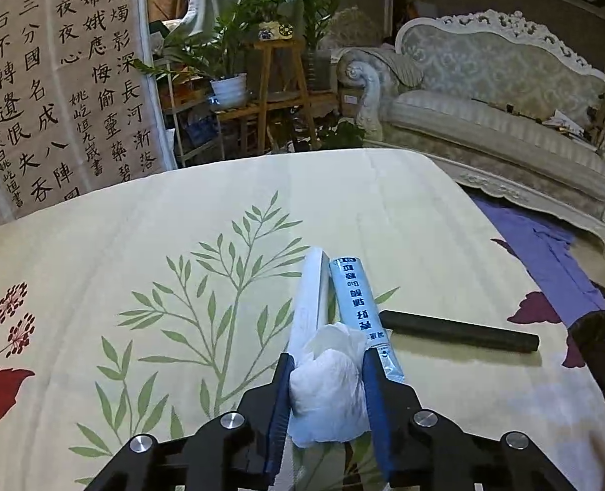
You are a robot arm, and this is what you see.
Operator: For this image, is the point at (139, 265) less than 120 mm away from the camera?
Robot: No.
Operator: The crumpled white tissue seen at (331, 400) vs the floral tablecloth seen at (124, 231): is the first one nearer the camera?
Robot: Yes.
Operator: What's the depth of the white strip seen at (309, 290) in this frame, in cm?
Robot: It's 16.5 cm away.
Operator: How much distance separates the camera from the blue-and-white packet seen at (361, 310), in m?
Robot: It's about 0.156 m away.
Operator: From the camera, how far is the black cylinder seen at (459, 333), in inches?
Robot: Maybe 5.5 in.
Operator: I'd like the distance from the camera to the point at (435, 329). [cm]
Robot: It's roughly 14.4 cm from the lens.
